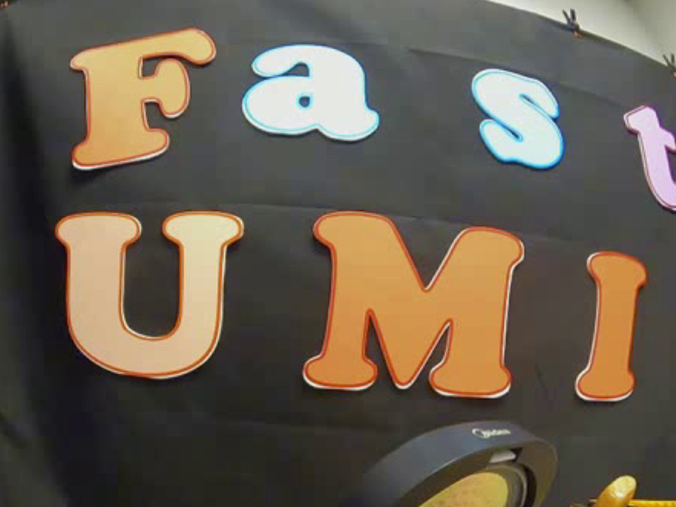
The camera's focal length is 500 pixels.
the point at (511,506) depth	0.378 meters
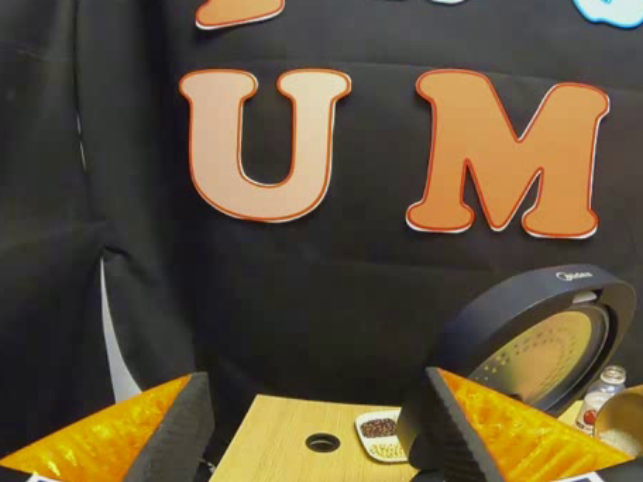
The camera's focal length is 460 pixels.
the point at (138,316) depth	0.910 meters
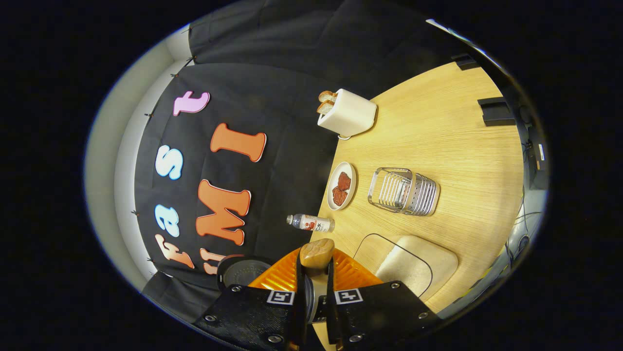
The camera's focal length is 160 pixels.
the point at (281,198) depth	0.807 meters
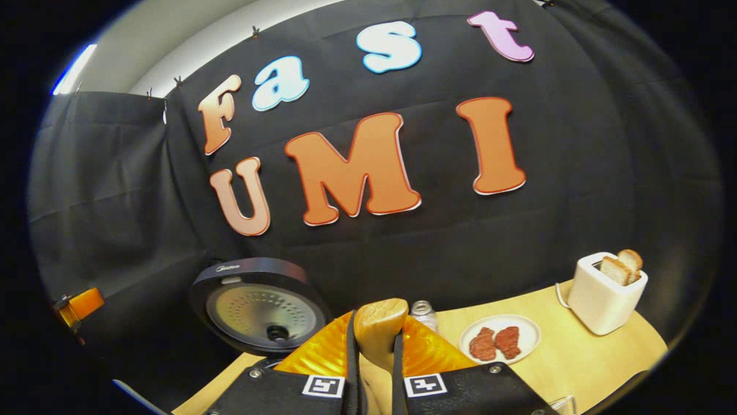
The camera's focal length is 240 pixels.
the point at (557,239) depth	0.563 meters
